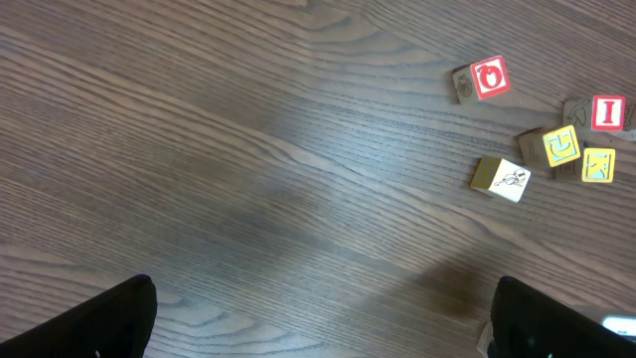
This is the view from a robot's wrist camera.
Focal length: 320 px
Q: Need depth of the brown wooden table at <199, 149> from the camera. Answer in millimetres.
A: 276mm.
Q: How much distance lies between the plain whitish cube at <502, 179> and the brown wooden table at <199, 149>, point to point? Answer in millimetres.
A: 259mm
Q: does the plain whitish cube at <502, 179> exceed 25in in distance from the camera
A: no
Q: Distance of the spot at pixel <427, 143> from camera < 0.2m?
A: no
